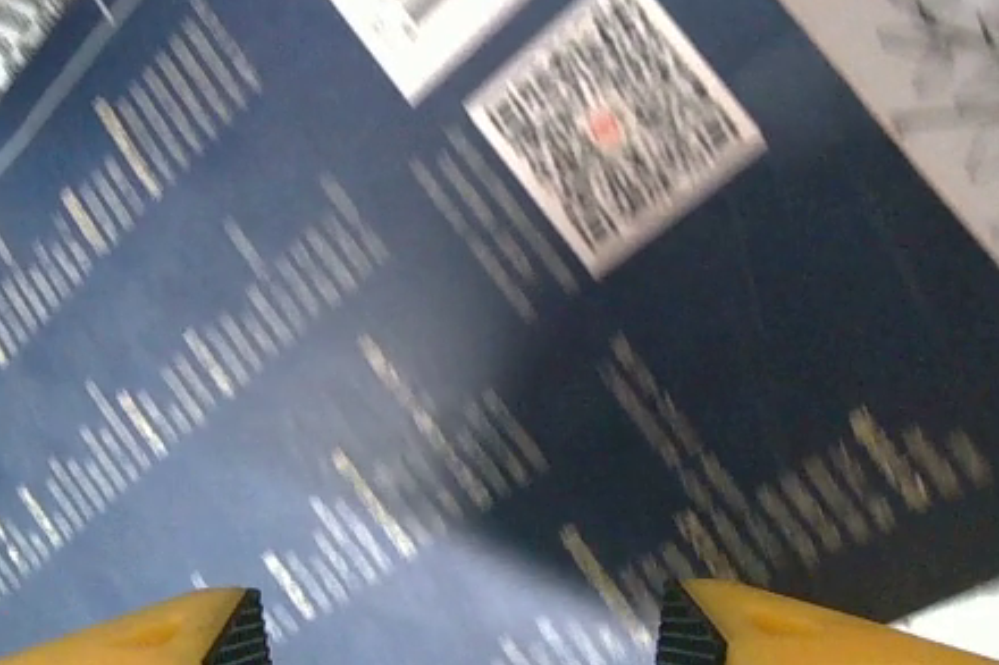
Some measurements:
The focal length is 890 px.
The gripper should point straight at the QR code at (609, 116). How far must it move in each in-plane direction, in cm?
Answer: right by 1.7 cm and up by 4.6 cm
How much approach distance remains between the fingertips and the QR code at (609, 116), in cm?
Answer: 3.1 cm
